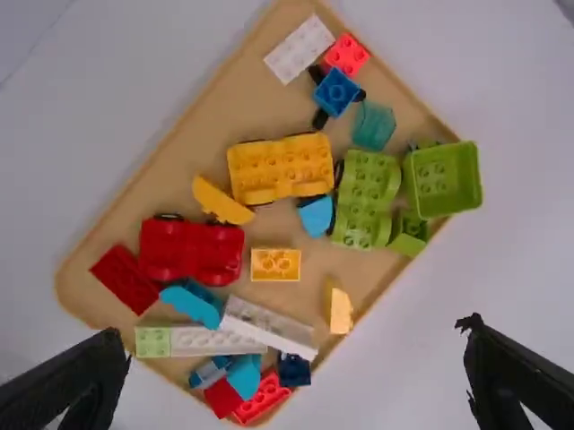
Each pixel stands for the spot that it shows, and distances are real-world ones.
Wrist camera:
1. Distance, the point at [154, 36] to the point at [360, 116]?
Approximately 0.206 meters.
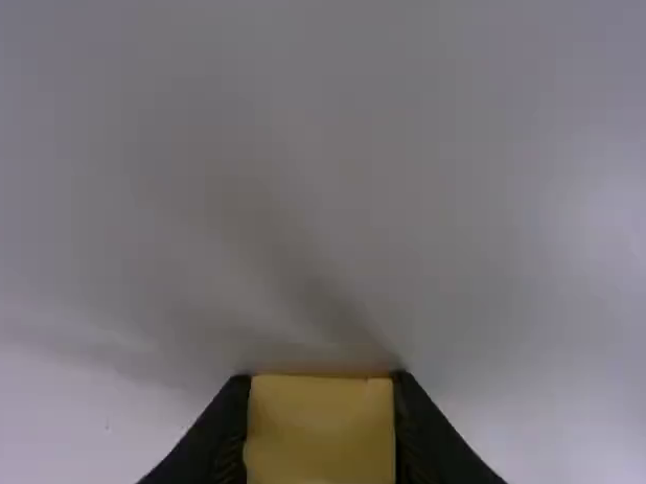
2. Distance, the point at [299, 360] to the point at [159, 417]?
Approximately 0.044 meters.
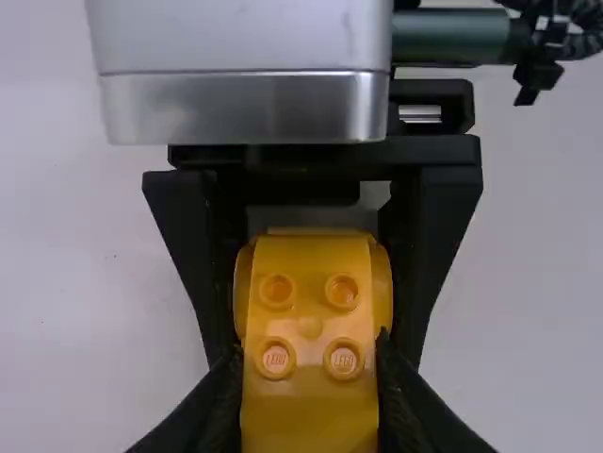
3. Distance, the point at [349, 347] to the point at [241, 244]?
Approximately 0.076 meters.
